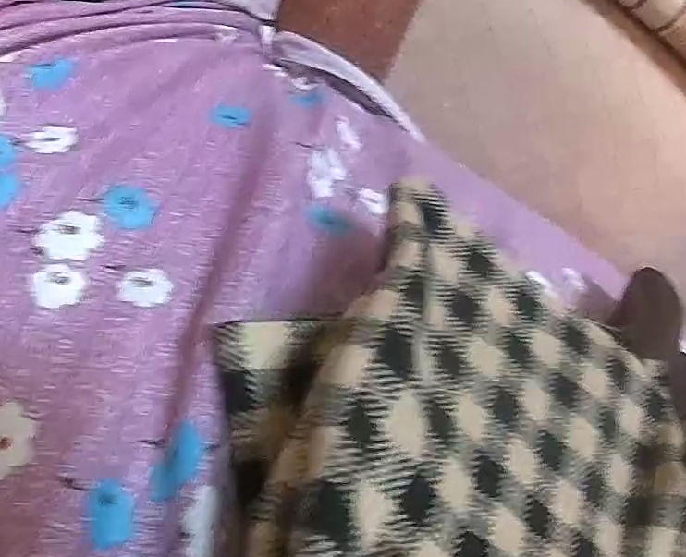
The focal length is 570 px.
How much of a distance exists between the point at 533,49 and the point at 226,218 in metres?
0.276

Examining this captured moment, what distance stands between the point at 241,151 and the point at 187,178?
0.132ft

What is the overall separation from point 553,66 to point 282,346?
32.8 cm

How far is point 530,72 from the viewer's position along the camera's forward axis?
1.248ft

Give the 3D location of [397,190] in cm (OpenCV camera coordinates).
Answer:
(2.1, -3.4, 21.4)

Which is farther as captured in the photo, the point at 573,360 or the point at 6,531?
the point at 573,360

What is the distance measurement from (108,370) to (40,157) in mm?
105

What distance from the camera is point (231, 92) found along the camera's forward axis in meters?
0.312

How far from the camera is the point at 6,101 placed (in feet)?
0.669

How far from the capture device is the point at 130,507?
0.441 feet

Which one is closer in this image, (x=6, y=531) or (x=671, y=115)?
(x=6, y=531)

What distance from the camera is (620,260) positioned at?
1.435 ft

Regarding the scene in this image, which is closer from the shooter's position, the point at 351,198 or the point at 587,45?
the point at 351,198

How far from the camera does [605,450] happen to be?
0.210 metres

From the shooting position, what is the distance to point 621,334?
0.846ft

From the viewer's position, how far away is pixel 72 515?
0.410 feet

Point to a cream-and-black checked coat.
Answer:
[483, 500]

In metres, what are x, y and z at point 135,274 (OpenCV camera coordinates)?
(-0.071, -0.003, 0.189)
